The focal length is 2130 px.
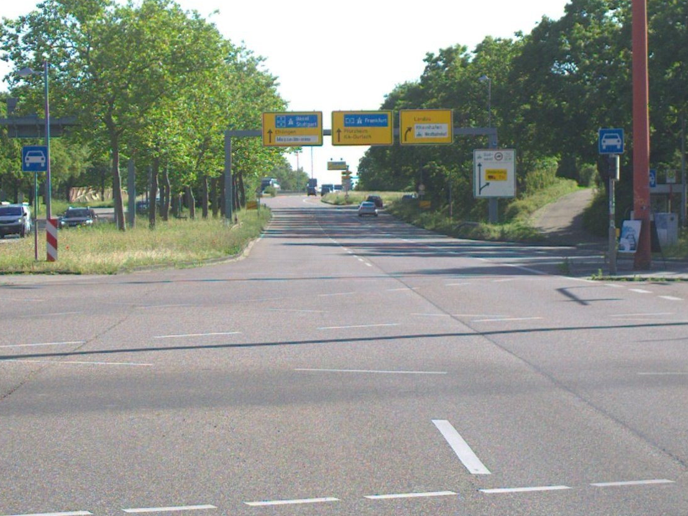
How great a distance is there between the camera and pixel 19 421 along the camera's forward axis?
15480mm

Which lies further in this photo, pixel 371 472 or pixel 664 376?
pixel 664 376

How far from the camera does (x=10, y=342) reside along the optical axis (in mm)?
24318

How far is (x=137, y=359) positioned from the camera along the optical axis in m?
21.3

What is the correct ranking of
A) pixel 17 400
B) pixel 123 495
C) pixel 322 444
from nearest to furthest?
1. pixel 123 495
2. pixel 322 444
3. pixel 17 400

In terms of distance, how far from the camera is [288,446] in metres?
14.0

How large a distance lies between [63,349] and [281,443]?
933 cm

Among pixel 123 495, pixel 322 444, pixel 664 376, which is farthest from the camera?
pixel 664 376

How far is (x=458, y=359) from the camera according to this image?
21779 mm

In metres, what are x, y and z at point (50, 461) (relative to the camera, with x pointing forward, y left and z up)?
(13.05, 1.81, -1.24)

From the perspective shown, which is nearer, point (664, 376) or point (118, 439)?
point (118, 439)

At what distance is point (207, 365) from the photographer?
20.6 meters

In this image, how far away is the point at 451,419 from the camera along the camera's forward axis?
1581 centimetres

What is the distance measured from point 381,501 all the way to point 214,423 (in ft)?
13.2

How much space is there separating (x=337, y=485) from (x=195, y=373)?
25.6 feet

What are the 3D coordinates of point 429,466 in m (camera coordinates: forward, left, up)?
(13.01, -0.52, -1.26)

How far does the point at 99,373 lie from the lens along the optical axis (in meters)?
19.5

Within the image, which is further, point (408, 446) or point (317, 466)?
point (408, 446)

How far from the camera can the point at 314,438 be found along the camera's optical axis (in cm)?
1441

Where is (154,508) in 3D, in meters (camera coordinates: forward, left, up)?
(11.19, 1.00, -1.31)

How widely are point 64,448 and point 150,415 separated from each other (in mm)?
2224

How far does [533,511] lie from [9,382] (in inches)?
337

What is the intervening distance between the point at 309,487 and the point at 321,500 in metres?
0.44
